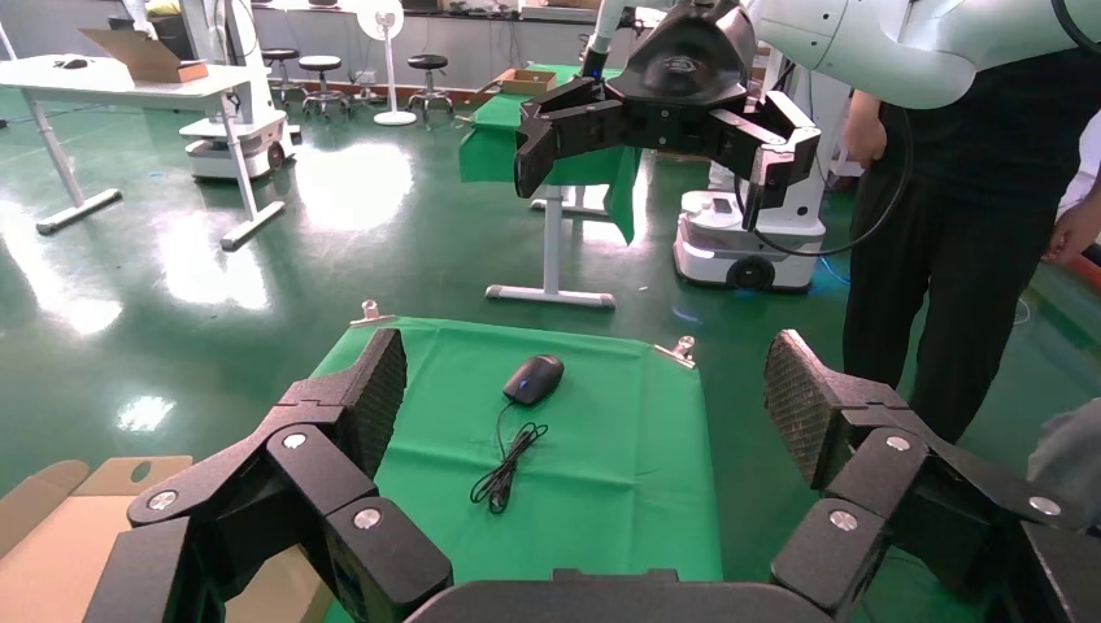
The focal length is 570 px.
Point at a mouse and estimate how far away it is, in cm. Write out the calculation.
Pixel: (534, 379)
Endpoints: (512, 403), (556, 359)
Apparent size = √((556 - 512)² + (403 - 359)²) = 62 px
True size ≈ 9.7 cm
Depth = focal length × true size / apparent size = 570 × 9.7 / 62 = 89.2 cm
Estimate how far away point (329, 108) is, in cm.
498.3
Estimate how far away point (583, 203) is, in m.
3.432
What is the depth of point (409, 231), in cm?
307.8
